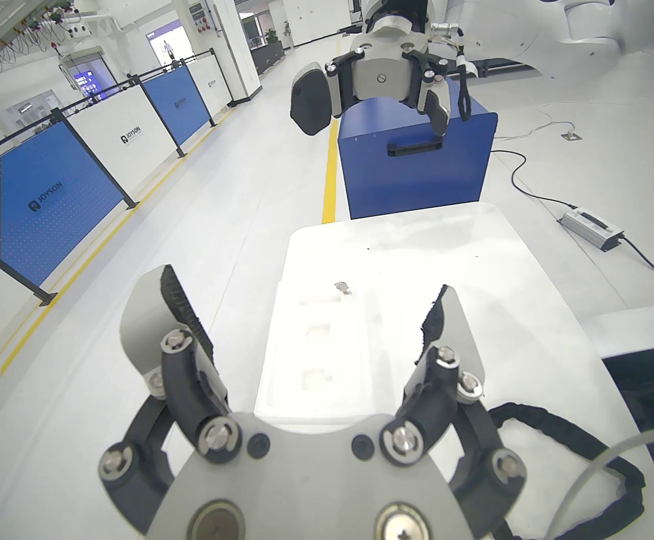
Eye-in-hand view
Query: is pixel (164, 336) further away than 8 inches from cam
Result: no
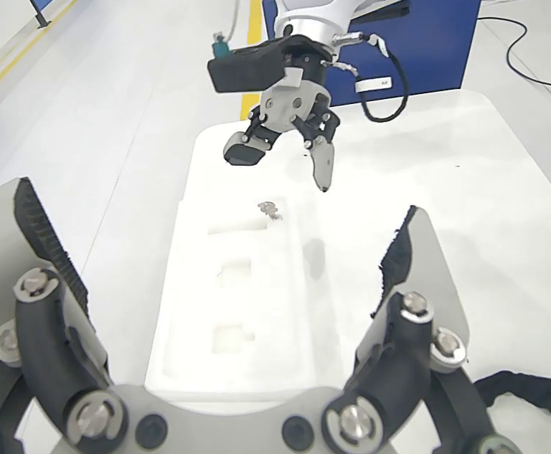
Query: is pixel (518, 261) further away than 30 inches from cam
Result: no
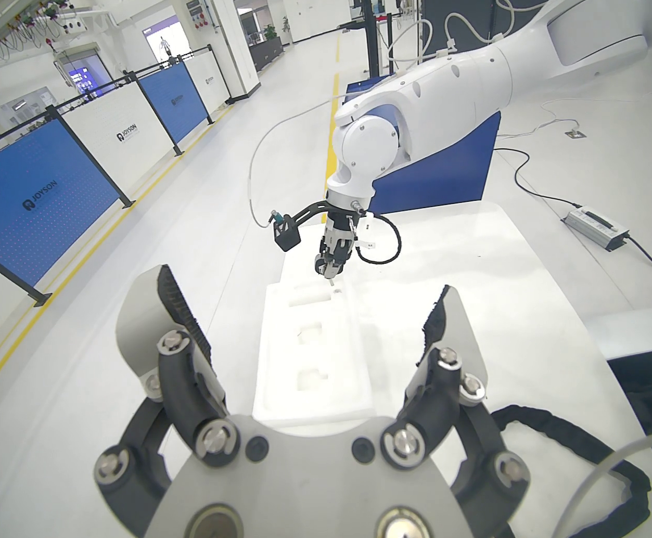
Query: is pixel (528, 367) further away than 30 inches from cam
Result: no
